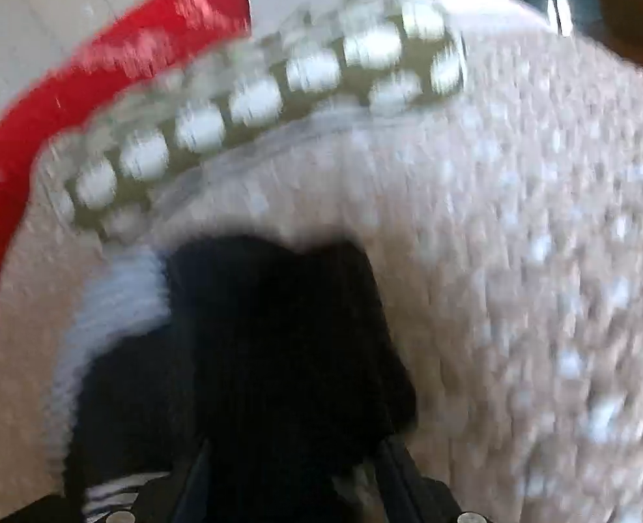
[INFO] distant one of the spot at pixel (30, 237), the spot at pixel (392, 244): The spot at pixel (30, 237)
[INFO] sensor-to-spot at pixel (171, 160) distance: 12.0 inches
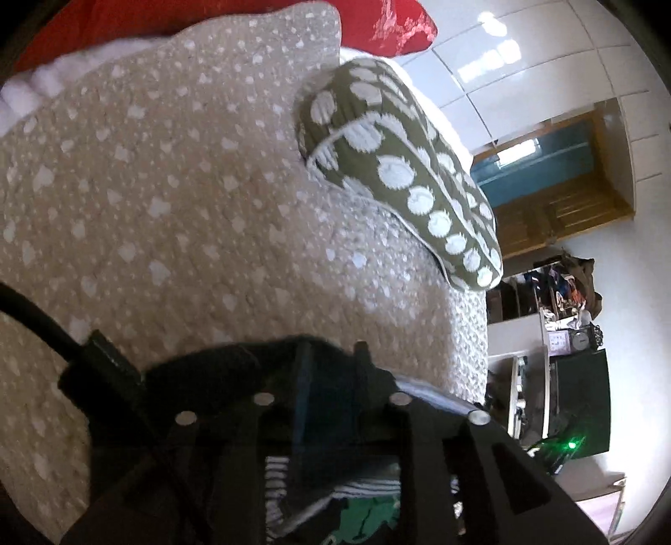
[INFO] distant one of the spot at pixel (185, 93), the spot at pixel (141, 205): The spot at pixel (185, 93)
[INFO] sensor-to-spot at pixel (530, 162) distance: 83.9 inches
